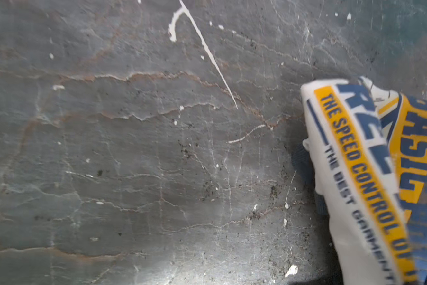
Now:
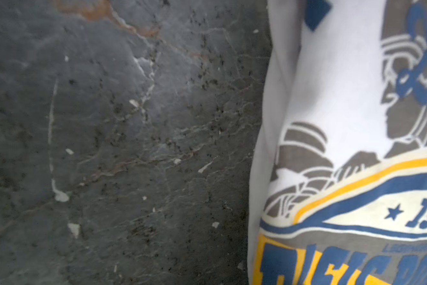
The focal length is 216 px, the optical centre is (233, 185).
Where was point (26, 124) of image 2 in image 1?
[289, 176]
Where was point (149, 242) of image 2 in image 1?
[308, 243]
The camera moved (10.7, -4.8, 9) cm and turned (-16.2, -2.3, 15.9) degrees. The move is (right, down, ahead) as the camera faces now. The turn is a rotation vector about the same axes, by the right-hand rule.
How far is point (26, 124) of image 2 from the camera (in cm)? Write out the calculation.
Match in image 1: (289, 176)
Lens distortion: small
With the camera's turn undone = (289, 176) rotated by (16.2, 2.3, -15.9) degrees = (288, 95)
Disparity in x = 288 - 26 = 262 px
Pixels from centre = 288 - 233 = 55 px
Depth = (focal length * move right - pixels from centre * move ahead) / disparity = (216 * 10.7 - 55 * 9) / 262 = (2311.2 - 495) / 262 = 1816.2 / 262 = 6.9 cm
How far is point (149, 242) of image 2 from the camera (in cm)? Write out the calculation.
Match in image 1: (308, 243)
Lens distortion: small, but non-square pixels can throw off triangulation
Depth by eye: about 8.9 cm
